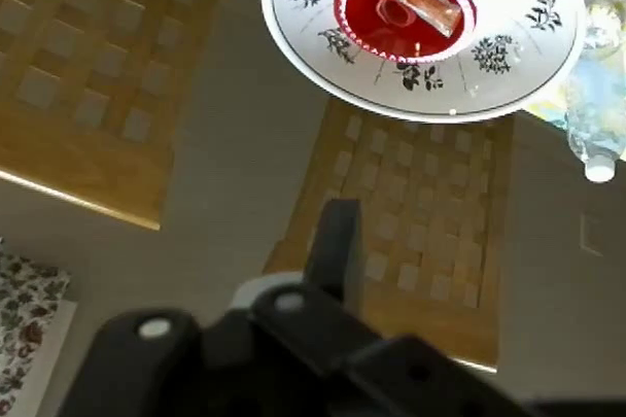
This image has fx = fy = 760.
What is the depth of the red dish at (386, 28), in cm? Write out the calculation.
Physical span ~ 15.4 cm
Opposite edges: (334, 4), (476, 24)
Span in the image = sqrt((476 - 334)**2 + (24 - 4)**2) = 143 px
Depth = focal length * physical span / span in the image = 760 * 15.4 / 143 = 81.8 cm
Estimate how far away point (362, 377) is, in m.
0.090
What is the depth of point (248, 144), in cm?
159.8
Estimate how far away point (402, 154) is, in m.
1.203
